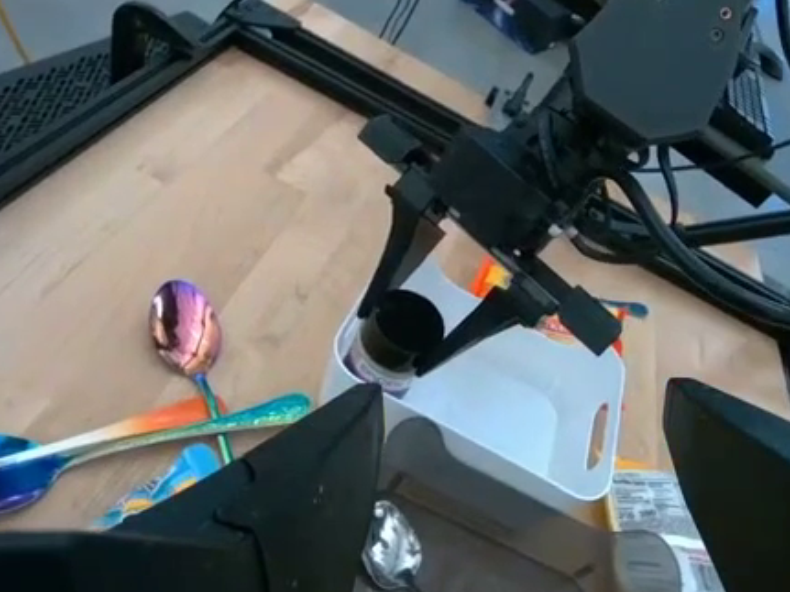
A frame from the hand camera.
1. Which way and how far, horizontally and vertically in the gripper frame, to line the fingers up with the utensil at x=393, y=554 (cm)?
5.3 centimetres to the left; 20.6 centimetres down
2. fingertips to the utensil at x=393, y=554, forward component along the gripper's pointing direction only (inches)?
Around 7.0 inches
